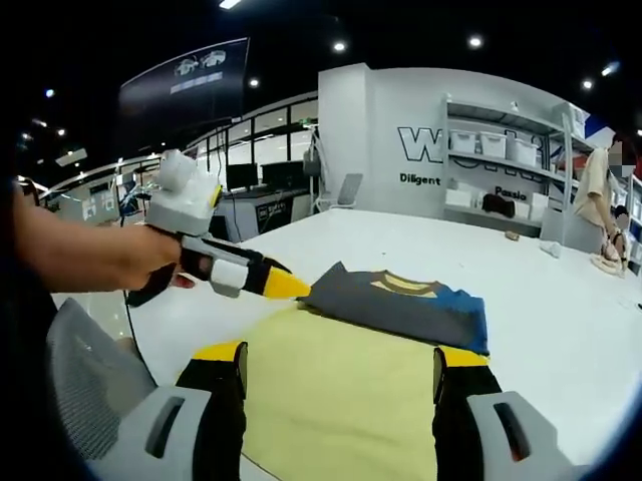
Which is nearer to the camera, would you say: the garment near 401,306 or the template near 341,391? template
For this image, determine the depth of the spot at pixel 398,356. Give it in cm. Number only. 25.3
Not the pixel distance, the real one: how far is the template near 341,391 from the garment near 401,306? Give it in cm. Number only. 19.7
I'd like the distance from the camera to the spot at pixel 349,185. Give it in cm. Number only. 235.0
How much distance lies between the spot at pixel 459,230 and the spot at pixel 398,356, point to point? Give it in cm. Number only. 79.1
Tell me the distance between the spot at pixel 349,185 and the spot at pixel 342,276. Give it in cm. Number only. 207.5
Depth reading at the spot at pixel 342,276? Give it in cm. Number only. 44.4
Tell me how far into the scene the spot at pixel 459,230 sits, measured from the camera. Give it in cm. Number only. 83.3
